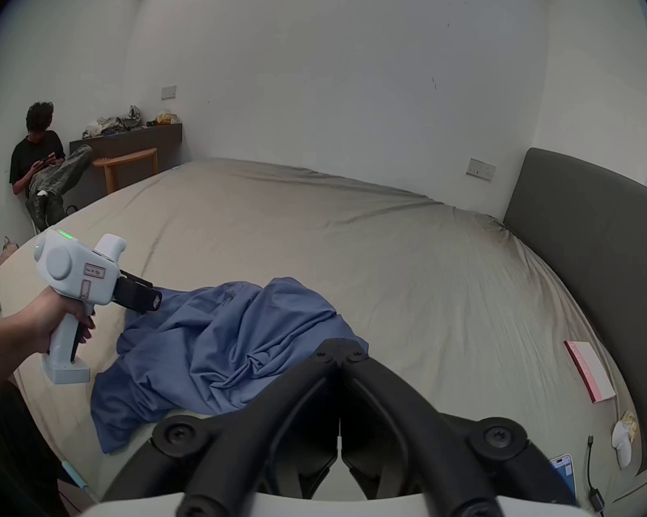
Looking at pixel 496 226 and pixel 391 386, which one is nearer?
pixel 391 386

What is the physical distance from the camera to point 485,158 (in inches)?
39.35

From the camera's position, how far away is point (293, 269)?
524mm

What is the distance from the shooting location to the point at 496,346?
1.219ft

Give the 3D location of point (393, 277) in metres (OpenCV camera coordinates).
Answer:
(0.168, 0.047, 0.541)

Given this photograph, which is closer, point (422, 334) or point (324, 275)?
point (422, 334)

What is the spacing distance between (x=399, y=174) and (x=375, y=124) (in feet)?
1.03

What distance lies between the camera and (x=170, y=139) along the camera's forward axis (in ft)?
4.14

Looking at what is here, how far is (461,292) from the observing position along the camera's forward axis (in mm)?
519

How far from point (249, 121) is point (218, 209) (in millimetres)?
836

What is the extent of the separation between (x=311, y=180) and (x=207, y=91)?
1006mm

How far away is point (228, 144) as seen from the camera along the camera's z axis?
1.32 metres

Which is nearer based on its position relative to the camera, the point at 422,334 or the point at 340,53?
the point at 422,334

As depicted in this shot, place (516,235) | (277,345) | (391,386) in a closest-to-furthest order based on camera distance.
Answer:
1. (391,386)
2. (277,345)
3. (516,235)

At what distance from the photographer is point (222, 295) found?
36.5 centimetres

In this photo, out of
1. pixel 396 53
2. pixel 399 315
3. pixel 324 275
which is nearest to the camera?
pixel 399 315

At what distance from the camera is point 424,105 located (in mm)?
953

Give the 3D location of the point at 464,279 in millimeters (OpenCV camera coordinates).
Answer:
(391, 65, 563)

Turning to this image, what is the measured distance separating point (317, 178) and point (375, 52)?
30.46 inches

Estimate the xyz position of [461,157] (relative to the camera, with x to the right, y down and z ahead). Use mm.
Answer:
(761, -554, 1043)

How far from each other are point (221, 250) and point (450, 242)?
29.51 inches

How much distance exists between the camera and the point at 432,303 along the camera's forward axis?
475mm

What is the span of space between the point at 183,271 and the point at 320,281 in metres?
0.31
